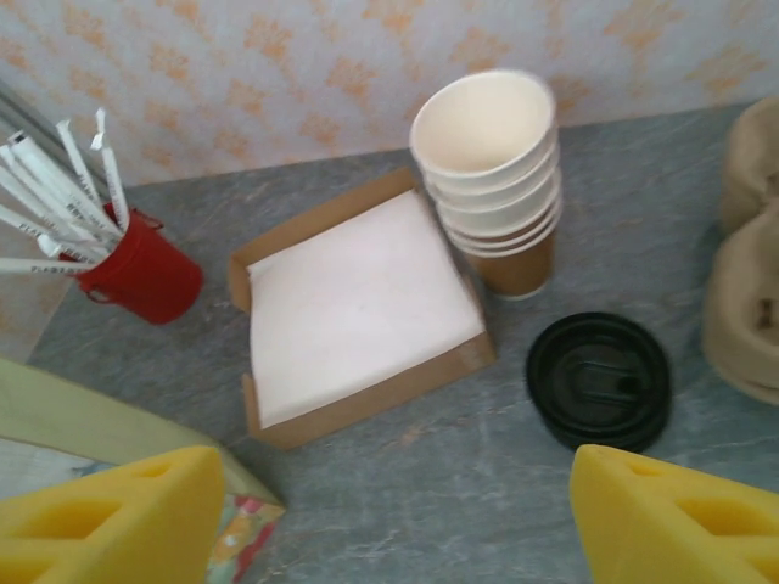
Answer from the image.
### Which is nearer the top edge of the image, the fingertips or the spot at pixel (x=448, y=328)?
The spot at pixel (x=448, y=328)

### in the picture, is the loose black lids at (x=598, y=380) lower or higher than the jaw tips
Higher

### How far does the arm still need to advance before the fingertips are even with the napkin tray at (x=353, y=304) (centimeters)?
32.5 centimeters

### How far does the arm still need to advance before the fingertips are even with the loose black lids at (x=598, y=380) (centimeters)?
19.5 centimeters

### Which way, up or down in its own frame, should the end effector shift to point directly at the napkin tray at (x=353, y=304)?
Down

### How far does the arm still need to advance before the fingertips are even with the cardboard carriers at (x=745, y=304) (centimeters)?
17.3 centimeters

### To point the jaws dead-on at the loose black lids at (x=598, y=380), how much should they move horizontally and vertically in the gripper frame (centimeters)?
13.9 centimeters right and 12.6 centimeters down

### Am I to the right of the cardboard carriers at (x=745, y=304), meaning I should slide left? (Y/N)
N

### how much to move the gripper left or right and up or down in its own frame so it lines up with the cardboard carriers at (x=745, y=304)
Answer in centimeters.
20.3 centimeters right and 5.6 centimeters down

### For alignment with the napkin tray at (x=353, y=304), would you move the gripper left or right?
Left

